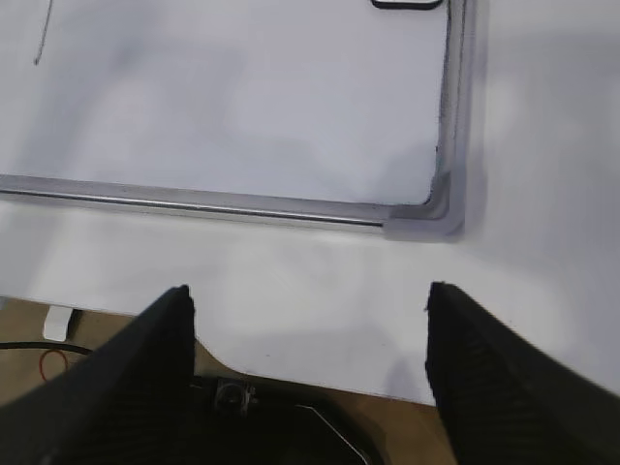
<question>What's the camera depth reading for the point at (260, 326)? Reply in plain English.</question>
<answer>296 mm.</answer>
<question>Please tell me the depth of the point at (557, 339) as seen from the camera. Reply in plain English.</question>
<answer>About 267 mm.</answer>
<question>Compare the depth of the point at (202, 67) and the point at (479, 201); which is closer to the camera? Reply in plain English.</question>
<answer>The point at (479, 201) sits closer.</answer>
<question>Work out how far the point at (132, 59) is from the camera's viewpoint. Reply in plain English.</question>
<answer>Its depth is about 383 mm.</answer>
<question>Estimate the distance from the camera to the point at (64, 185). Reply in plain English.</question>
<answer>Around 351 mm.</answer>
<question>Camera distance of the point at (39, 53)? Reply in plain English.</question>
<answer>Around 401 mm.</answer>
